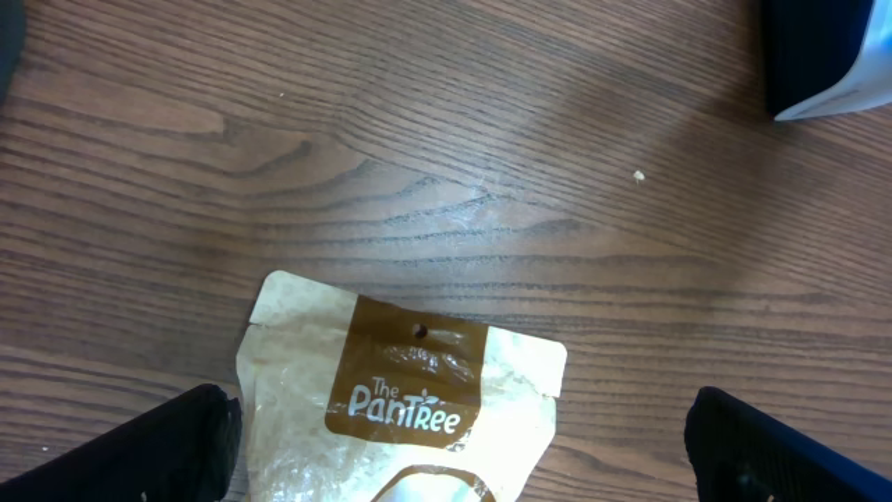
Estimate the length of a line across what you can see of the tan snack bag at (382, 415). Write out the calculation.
True size ≈ 14.8 cm
Endpoints: (240, 379), (539, 456)
Size in pixels = √((539 − 240)² + (456 − 379)²) = 309 px
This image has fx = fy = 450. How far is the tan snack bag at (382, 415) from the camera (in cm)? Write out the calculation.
Depth = focal length × true size / size in pixels = 450 × 14.8 / 309 = 21.6 cm
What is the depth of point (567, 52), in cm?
24.5
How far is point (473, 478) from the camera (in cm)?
21.9
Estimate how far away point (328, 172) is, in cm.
22.1
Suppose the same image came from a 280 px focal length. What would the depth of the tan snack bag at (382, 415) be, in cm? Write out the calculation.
Depth = focal length × true size / size in pixels = 280 × 14.8 / 309 = 13.4 cm
